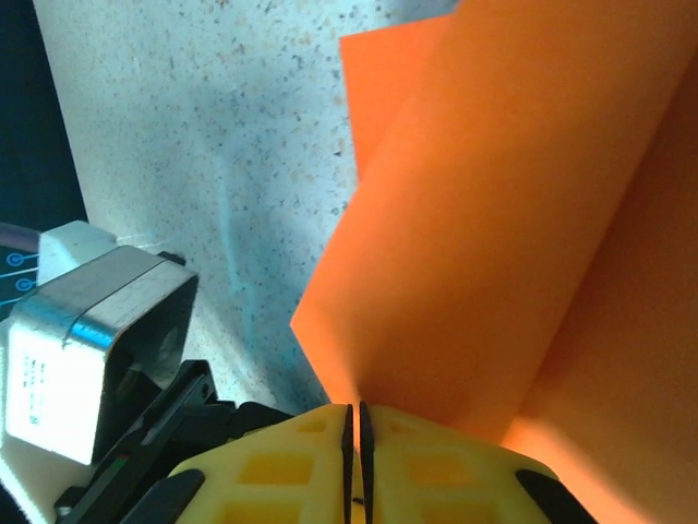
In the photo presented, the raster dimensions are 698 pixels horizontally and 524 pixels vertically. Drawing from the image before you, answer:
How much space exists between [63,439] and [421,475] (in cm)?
8.4

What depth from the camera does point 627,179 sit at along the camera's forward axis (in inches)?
2.64

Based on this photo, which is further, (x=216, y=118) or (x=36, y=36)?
(x=36, y=36)

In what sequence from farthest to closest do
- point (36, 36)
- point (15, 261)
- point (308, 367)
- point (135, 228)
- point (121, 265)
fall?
1. point (15, 261)
2. point (36, 36)
3. point (135, 228)
4. point (308, 367)
5. point (121, 265)

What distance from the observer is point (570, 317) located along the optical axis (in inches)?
3.25

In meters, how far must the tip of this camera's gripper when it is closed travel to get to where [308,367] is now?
0.078

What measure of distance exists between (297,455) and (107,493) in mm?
86

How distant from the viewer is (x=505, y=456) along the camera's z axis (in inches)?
2.57

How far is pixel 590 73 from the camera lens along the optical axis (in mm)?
62

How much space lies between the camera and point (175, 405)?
0.161 meters

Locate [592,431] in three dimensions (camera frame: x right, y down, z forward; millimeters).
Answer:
(47, 32, 83)

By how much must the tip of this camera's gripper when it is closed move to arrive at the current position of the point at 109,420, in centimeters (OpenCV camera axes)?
(-5.9, 0.2, 0.9)

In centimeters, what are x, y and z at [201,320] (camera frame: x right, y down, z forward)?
(-9.4, 3.4, 26.7)

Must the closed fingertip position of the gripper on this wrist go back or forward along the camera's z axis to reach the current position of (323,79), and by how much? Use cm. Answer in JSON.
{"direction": "forward", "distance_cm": 2.4}

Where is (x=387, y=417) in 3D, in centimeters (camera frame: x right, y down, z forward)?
(0.7, 2.8, 7.9)

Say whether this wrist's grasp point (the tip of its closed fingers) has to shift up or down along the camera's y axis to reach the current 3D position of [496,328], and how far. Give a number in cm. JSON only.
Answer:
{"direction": "up", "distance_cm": 2.3}

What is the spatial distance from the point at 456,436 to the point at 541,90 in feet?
0.187

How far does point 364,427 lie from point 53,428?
7.3 centimetres

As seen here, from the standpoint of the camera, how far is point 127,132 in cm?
29.2

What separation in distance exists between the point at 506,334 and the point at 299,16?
0.329ft

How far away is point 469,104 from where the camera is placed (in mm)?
68

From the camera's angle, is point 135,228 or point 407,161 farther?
point 135,228

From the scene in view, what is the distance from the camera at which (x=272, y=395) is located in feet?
0.678

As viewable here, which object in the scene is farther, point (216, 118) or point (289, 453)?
point (216, 118)

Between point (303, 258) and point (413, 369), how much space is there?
0.243 feet

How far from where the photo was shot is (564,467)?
0.088 m

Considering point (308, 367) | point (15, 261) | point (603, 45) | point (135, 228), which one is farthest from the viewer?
point (15, 261)
